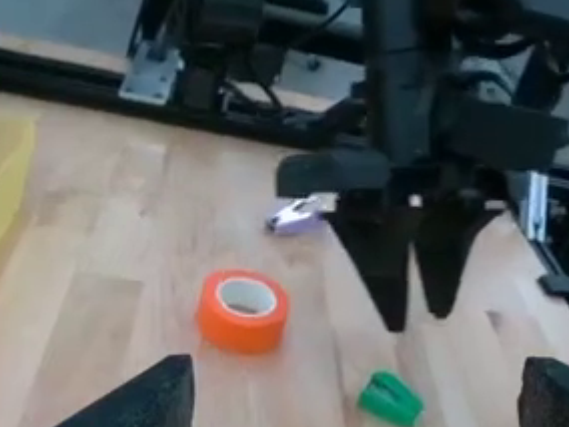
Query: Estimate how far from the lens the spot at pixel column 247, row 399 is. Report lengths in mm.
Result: 396 millimetres
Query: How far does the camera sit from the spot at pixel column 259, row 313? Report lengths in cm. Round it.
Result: 43 centimetres
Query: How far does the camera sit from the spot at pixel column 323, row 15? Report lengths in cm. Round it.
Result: 100 centimetres
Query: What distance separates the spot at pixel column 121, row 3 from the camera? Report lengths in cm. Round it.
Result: 362 centimetres
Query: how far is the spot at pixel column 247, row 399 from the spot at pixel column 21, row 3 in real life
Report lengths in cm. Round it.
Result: 341 centimetres
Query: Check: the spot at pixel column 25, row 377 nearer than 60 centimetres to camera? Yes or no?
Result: yes
